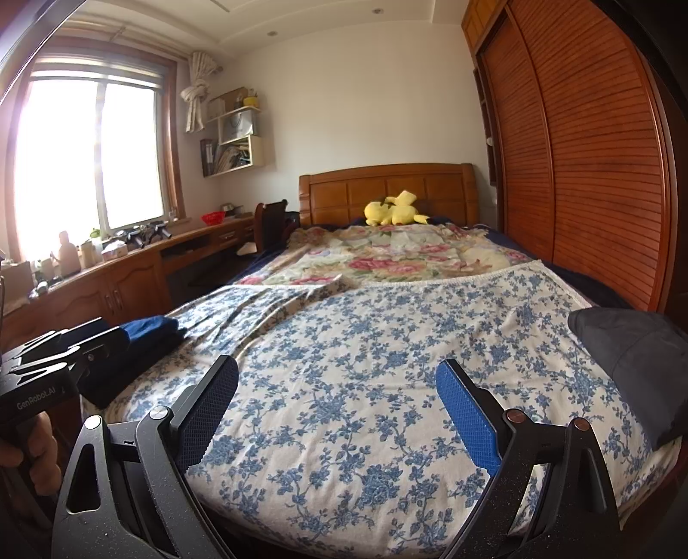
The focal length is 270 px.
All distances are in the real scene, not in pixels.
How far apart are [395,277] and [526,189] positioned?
0.970 m

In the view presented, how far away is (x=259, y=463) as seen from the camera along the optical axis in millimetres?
295

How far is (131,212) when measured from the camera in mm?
1475

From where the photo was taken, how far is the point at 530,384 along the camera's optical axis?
36.0 cm

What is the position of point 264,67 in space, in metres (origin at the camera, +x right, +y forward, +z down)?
(-0.701, 1.865, -2.125)

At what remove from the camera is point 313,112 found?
1.953 m

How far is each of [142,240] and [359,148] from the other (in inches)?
69.40

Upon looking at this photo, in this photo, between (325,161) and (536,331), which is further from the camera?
(325,161)

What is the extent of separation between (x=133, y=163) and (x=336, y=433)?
221.4 centimetres

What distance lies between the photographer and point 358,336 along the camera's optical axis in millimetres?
642

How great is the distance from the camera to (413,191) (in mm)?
1923

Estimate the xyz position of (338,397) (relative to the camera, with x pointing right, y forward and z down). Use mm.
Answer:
(3, 433, 196)

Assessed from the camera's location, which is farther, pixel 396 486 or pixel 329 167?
pixel 329 167

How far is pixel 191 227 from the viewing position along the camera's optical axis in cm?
194.7

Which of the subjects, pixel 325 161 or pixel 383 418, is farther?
pixel 325 161

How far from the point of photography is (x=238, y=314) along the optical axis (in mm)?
821

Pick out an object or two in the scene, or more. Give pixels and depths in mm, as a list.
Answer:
- blue-flowered bedspread (366, 366): 521 mm

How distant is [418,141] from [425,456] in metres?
2.181
